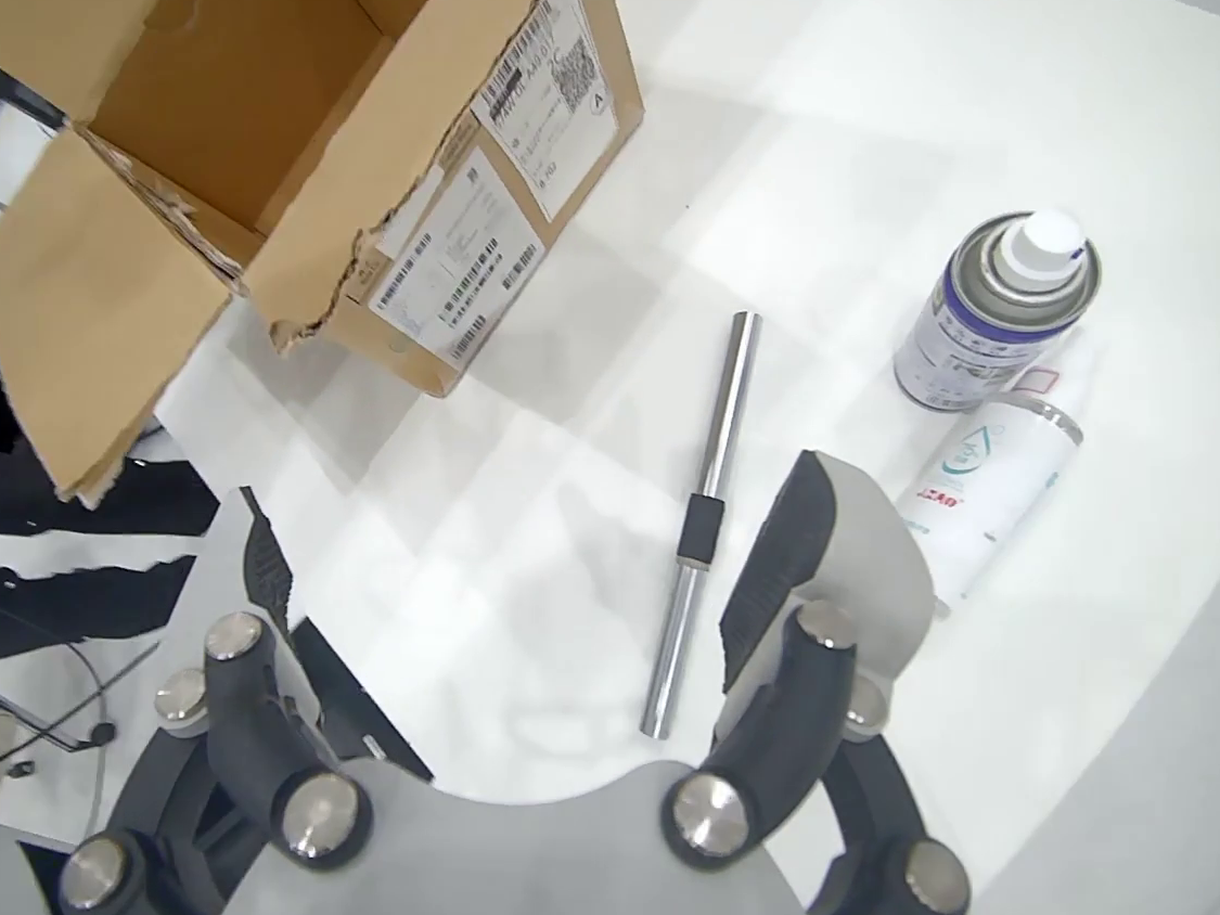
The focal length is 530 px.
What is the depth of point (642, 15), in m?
0.372
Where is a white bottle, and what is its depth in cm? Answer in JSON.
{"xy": [1012, 448], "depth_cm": 20.0}
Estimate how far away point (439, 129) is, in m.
0.180
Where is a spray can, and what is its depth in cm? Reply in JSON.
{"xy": [1026, 273], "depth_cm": 15.4}
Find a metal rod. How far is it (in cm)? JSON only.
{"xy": [727, 412], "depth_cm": 27.6}
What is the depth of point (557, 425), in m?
0.328
